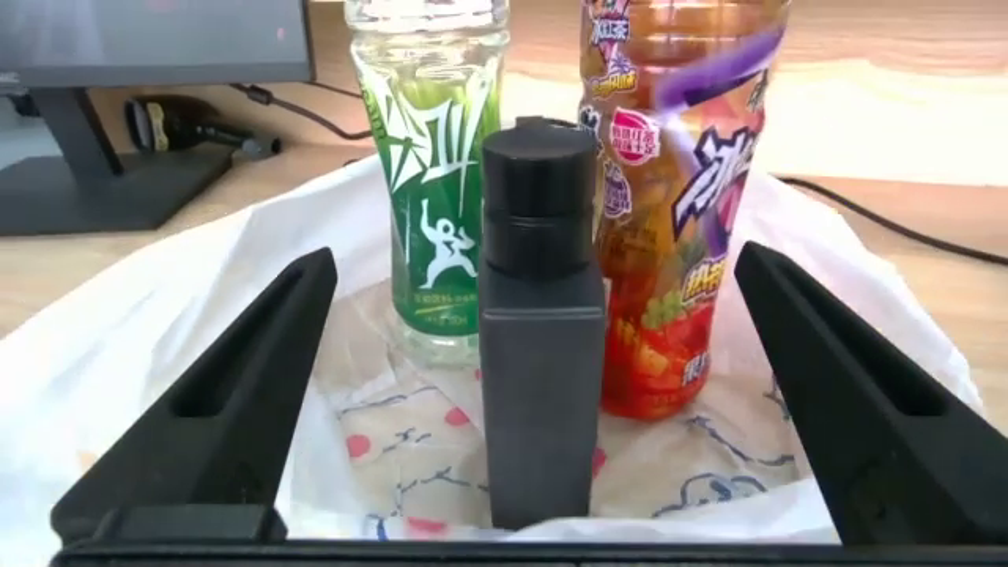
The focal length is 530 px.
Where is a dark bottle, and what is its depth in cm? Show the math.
Location: (541, 276)
Edge pixels: (479, 323), (604, 323)
Size in pixels = 604 - 479 = 125 px
Real size: about 3.1 cm
Depth = focal length * real size / size in pixels = 530 * 3.1 / 125 = 13.1 cm
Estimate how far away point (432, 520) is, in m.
0.193
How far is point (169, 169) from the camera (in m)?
0.508
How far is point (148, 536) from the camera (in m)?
0.058
